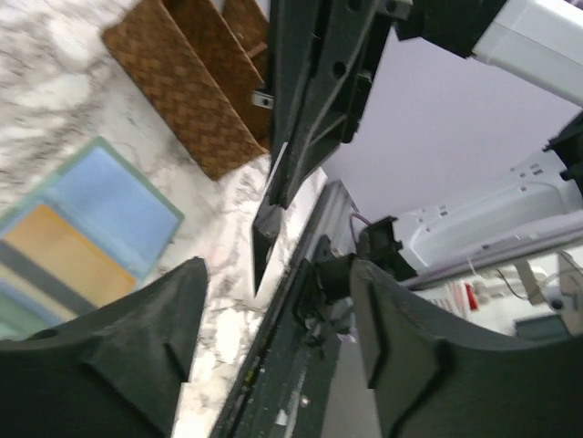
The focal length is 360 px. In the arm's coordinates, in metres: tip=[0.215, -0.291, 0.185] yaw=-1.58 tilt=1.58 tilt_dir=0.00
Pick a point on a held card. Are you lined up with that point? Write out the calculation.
Held card: at (261, 245)
Spot straight below the gripper: (66, 357)
Offset right in the picture ≈ 0.029 m
Offset up in the picture ≈ 0.045 m
Picture right, in the arm's axes = (cos(yaw), sin(yaw)) = (cos(-1.58), sin(-1.58)) = (-0.009, -1.000)
Picture up, in the arm's axes = (-sin(yaw), cos(yaw)) = (1.000, -0.009)
Move = offset right * picture right + offset up * picture up = 0.029 * (-0.009, -1.000) + 0.045 * (1.000, -0.009) = (0.045, -0.029) m
Target = tip + move = (0.215, -0.291) + (0.045, -0.029) = (0.260, -0.320) m
Distance to move = sqrt(0.045^2 + (-0.029)^2) = 0.054 m
Lined up (within 0.02 m)? 0.054 >= 0.02, so no
